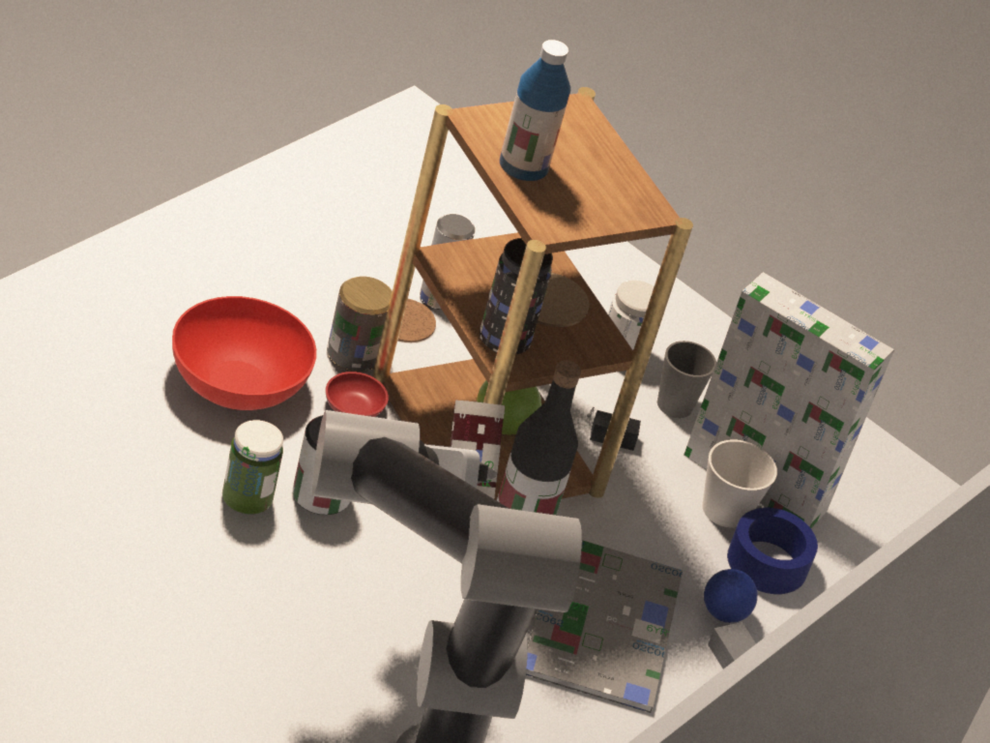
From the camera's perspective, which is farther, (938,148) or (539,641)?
(938,148)

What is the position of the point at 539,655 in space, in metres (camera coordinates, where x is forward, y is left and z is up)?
(3.040, -0.054, -0.340)

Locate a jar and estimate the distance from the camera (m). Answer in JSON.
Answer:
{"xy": [253, 467], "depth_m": 3.067}

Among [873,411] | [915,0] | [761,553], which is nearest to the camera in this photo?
[761,553]

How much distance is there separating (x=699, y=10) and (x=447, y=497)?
3015 millimetres

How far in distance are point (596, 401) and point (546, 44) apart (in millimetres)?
667

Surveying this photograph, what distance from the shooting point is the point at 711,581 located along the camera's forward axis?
313.6 cm

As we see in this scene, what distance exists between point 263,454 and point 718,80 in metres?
2.43

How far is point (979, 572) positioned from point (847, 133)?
7.332 ft

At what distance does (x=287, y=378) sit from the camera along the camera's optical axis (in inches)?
129.93

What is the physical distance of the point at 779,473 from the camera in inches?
129.46

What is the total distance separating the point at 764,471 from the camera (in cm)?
328.5

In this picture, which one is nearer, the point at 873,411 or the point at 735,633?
the point at 735,633

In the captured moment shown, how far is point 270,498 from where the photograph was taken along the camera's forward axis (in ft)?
10.24

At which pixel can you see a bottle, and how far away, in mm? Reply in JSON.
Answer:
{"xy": [537, 115], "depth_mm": 2922}

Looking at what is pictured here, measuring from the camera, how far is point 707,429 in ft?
10.91

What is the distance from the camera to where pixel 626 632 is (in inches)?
121.93

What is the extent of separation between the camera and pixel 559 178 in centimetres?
300.2

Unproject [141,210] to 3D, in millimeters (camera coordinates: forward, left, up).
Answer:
(4578, 637, 290)
